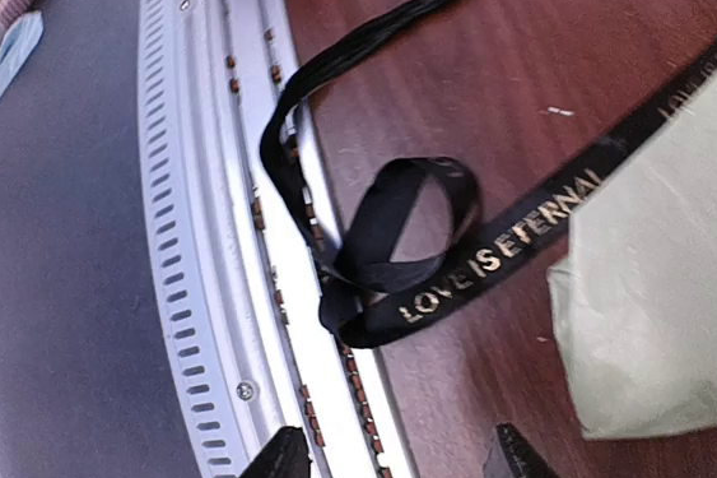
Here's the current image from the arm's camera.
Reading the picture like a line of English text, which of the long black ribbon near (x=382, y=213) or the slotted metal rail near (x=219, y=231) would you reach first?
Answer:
the slotted metal rail
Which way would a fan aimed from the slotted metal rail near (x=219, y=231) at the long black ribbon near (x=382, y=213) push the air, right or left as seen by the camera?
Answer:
right
